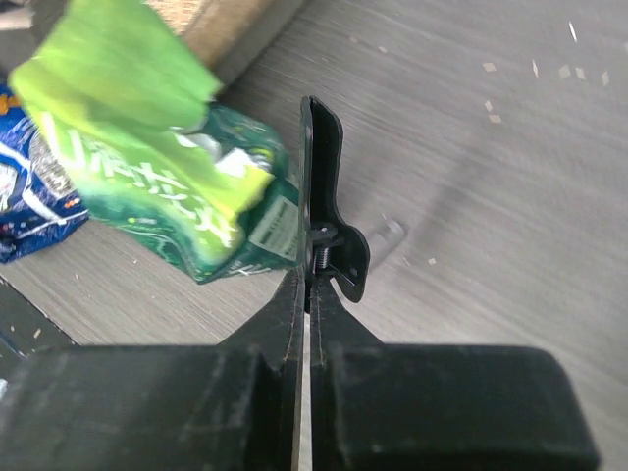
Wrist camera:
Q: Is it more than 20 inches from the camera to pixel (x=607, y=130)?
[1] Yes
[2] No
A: [2] No
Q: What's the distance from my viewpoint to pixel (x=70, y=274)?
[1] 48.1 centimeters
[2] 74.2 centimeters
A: [1] 48.1 centimeters
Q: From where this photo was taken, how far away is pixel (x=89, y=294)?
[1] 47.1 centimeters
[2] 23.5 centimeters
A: [1] 47.1 centimeters
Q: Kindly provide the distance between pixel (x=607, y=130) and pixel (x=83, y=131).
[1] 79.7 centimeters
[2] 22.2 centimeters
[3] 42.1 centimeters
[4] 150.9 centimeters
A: [3] 42.1 centimeters
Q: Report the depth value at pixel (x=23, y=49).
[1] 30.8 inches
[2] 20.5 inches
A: [2] 20.5 inches
